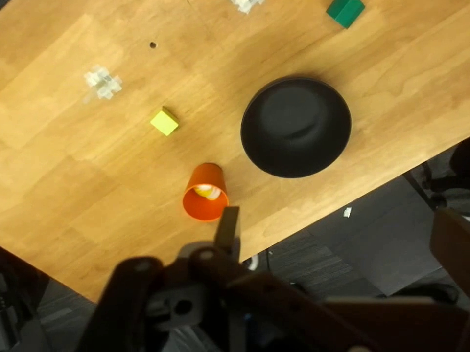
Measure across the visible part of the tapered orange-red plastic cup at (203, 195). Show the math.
True size ≈ 9.8 cm
Edges: (198, 166), (209, 221)
Size in pixels = sqrt((209 - 198)^2 + (221 - 166)^2) = 56 px
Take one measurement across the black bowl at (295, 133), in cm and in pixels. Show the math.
True size ≈ 17.0 cm
Edges: (241, 127), (350, 127)
Size in pixels = 350 - 241 = 109 px
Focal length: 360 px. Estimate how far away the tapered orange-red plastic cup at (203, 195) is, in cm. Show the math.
Depth = focal length * true size / size in pixels = 360 * 9.8 / 56 = 63.0 cm
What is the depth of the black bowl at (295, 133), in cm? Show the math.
Depth = focal length * true size / size in pixels = 360 * 17.0 / 109 = 56.1 cm
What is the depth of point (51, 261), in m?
0.753
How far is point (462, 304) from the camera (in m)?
2.122
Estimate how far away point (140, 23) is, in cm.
50.9
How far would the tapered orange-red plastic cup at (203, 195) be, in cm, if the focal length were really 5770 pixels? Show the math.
Depth = focal length * true size / size in pixels = 5770 * 9.8 / 56 = 1009.8 cm
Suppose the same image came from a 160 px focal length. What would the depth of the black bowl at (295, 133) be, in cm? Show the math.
Depth = focal length * true size / size in pixels = 160 * 17.0 / 109 = 25.0 cm
